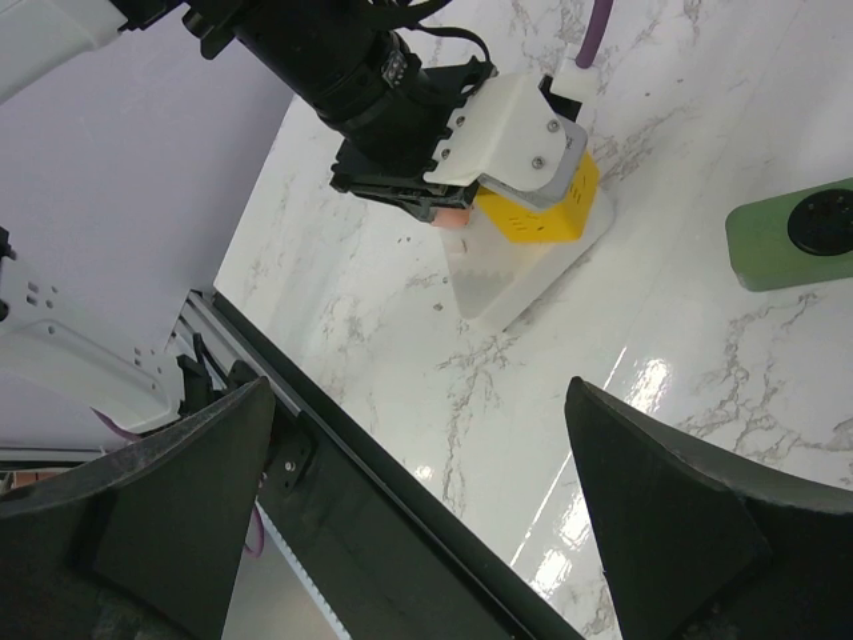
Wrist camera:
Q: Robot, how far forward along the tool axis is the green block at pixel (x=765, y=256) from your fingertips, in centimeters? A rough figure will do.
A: ~13 centimeters
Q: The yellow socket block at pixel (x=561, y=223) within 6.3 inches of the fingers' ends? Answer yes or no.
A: no
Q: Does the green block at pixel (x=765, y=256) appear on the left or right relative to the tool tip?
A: right
